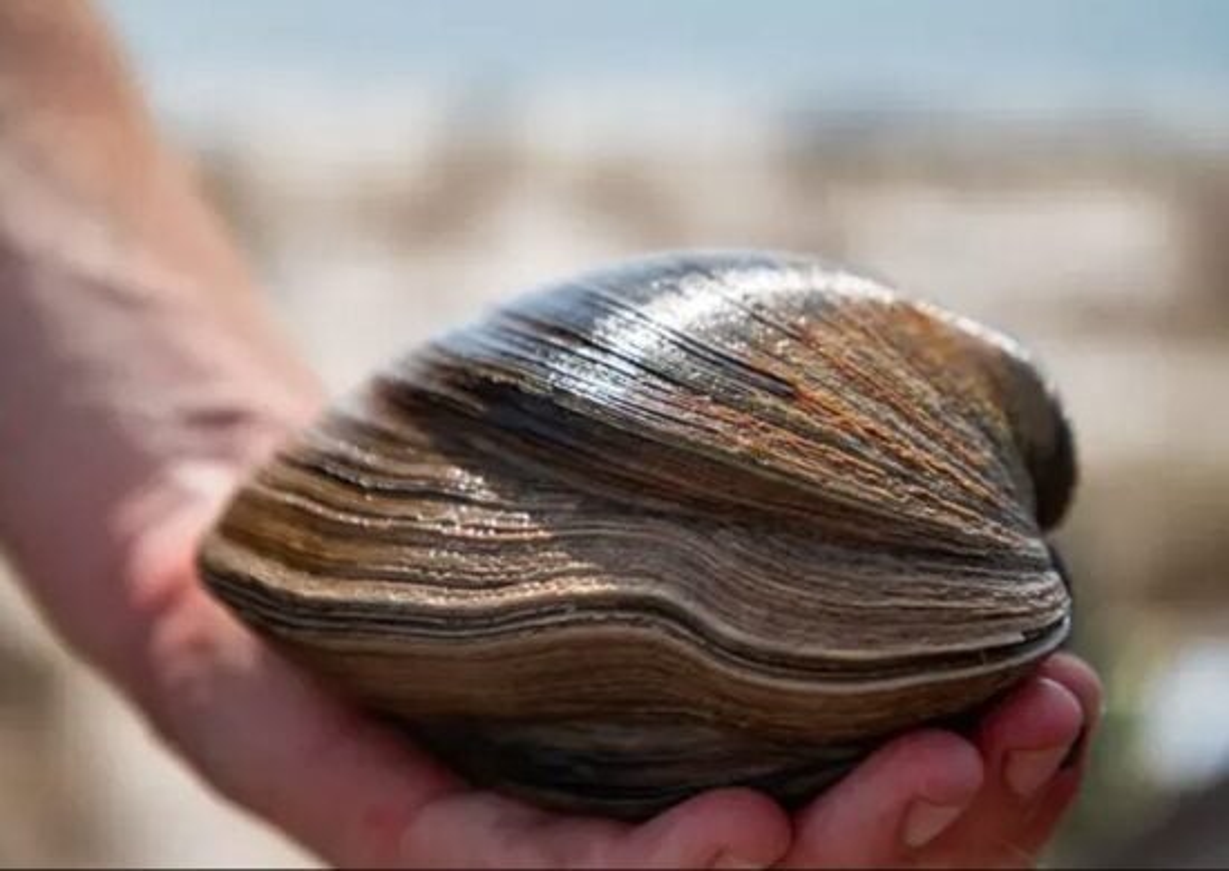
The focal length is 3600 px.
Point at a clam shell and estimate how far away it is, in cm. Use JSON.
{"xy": [671, 534], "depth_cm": 46.5}
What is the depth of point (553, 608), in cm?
46.1
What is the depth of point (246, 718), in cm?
54.7
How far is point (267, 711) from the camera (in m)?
0.543
